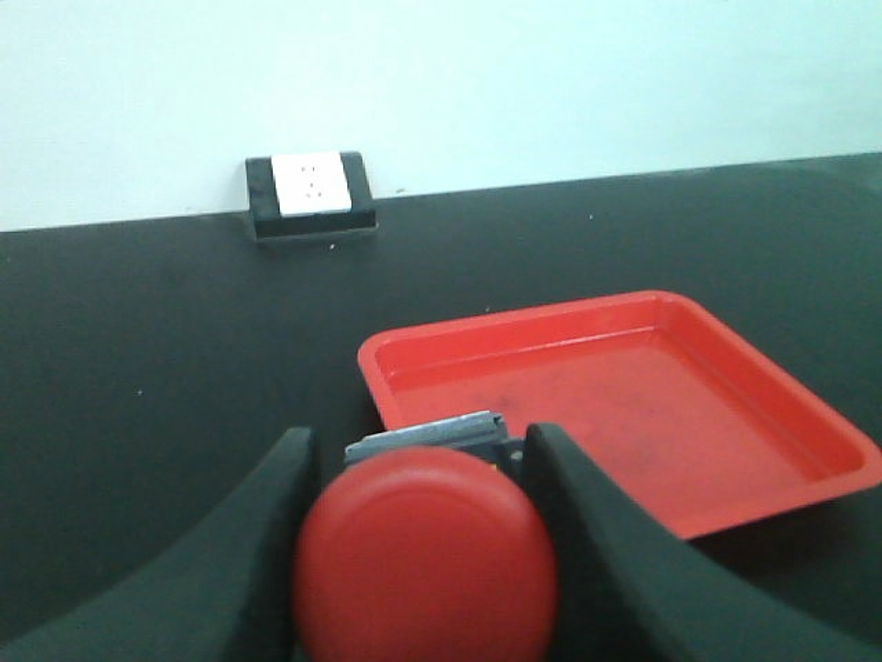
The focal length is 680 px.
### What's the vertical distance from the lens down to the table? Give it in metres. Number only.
0.361

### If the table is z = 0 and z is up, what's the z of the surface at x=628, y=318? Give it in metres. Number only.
0.015

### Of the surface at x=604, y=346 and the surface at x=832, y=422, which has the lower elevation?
surface at x=604, y=346

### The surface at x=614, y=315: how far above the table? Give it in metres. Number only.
0.021

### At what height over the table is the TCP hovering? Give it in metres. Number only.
0.273

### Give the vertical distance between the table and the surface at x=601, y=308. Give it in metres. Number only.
0.029

